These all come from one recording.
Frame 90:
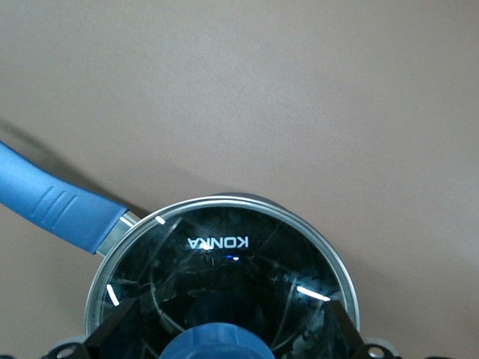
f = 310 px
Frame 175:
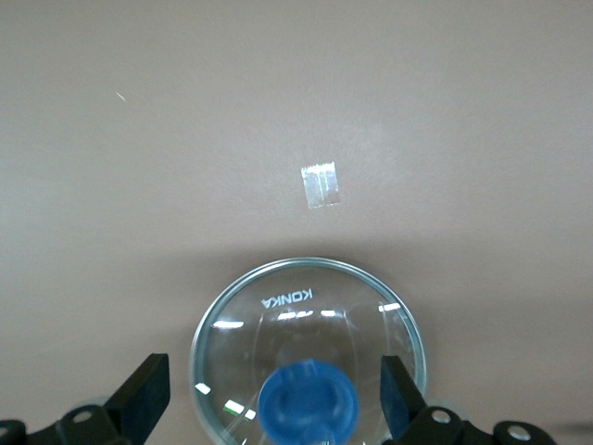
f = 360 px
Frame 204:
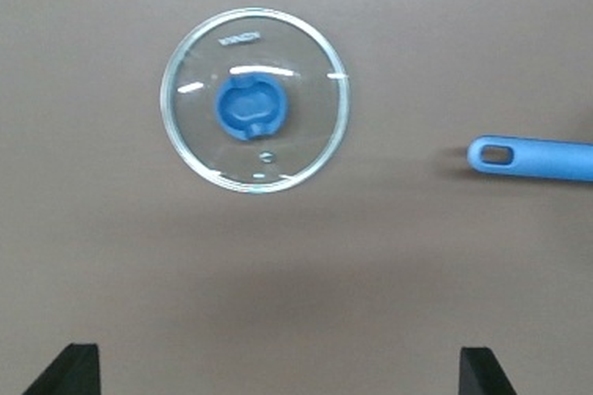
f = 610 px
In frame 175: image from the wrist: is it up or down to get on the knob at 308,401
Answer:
In the picture, down.
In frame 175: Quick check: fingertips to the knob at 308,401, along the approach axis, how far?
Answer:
0.070 metres from the fingertips.
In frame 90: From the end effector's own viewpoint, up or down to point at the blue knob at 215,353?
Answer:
Nudge it down.
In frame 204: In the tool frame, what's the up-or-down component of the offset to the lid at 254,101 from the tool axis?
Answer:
It's 0.052 metres up.
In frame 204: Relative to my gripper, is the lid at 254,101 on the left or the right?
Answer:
Left, as far as I can tell.
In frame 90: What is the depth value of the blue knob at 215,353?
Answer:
I'd estimate 0.148 metres.
